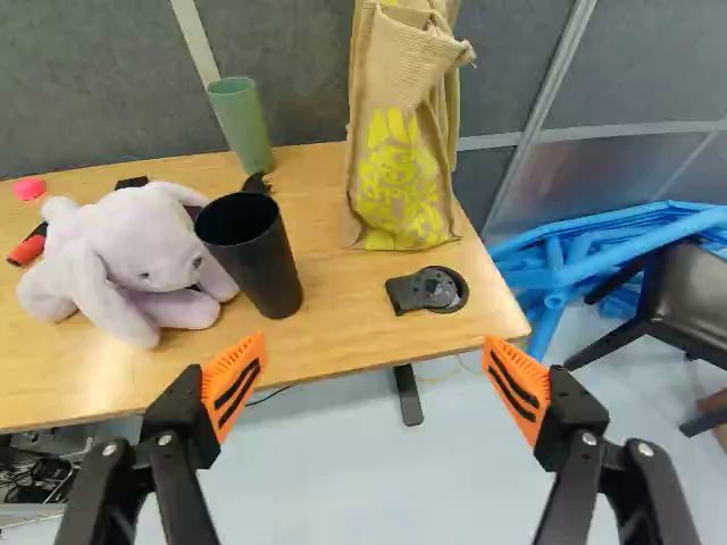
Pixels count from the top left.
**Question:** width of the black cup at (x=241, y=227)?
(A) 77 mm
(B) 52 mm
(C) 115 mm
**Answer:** (A) 77 mm

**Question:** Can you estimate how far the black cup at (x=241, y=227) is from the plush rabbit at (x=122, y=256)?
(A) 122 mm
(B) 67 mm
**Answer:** (A) 122 mm

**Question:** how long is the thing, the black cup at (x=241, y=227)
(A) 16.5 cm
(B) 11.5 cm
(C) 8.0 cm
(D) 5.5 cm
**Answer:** (A) 16.5 cm

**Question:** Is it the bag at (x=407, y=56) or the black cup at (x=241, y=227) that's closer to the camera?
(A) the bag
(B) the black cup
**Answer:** (A) the bag

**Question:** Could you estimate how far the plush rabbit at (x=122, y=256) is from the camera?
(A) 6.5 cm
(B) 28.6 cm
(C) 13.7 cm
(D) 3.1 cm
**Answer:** (B) 28.6 cm

